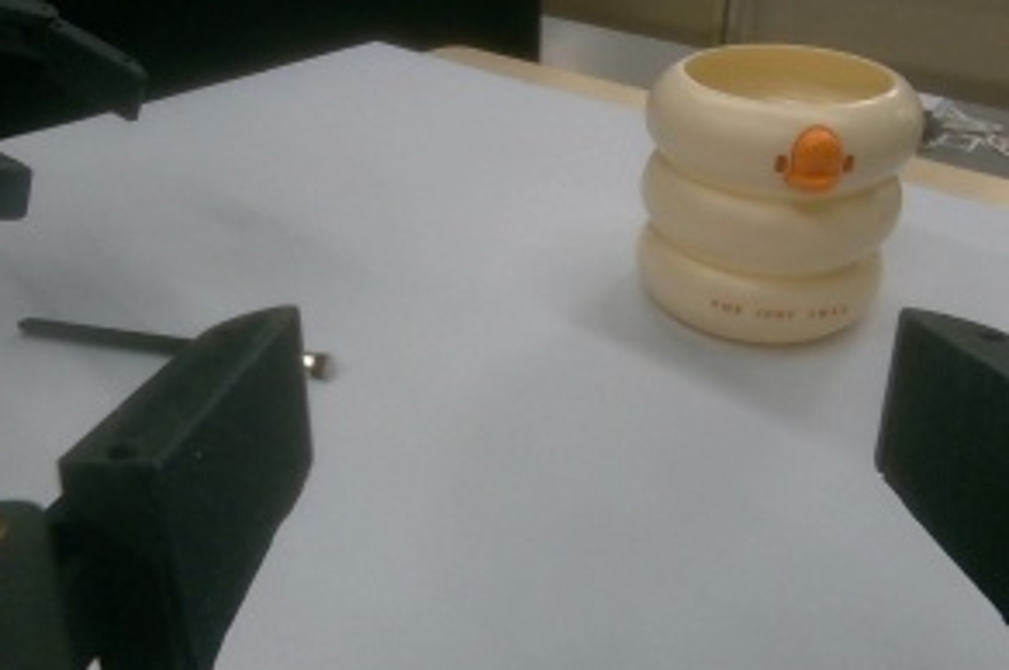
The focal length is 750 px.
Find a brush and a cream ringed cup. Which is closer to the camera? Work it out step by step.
Brush: at (112, 336), depth ≈ 32.4 cm
Cream ringed cup: at (775, 191), depth ≈ 26.8 cm
Compare the depths: 26.8 < 32.4
Answer: cream ringed cup
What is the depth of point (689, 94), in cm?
27.7
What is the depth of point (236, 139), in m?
0.506
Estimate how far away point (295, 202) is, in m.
0.429
